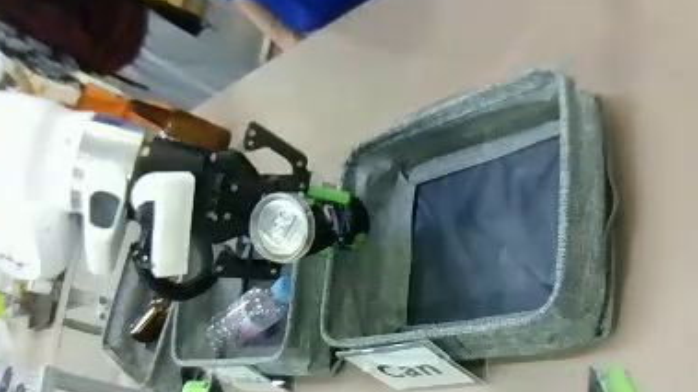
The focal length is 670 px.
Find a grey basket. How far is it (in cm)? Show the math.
Position in the image: (468, 131)
Edges: (467, 96), (467, 359)
Apparent span = 359 - 96 = 263 px
Physical span: about 23.5 cm
Distance = focal length * physical span / apparent span = 670 * 23.5 / 263 = 59.9 cm
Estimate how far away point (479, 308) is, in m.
0.608
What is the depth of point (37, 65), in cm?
217.5
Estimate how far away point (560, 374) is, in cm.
52.6
